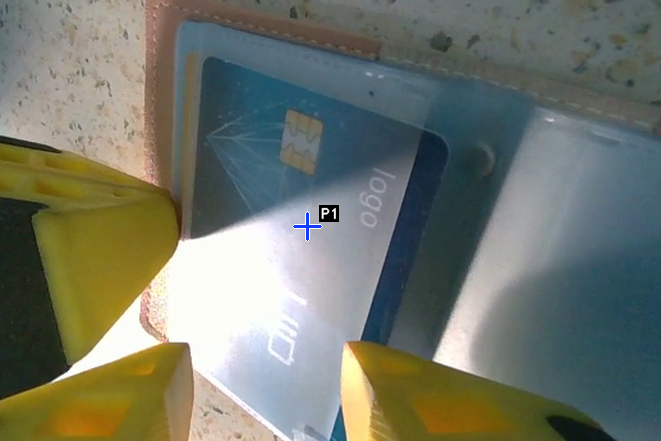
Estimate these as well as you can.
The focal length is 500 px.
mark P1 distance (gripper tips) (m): 0.029
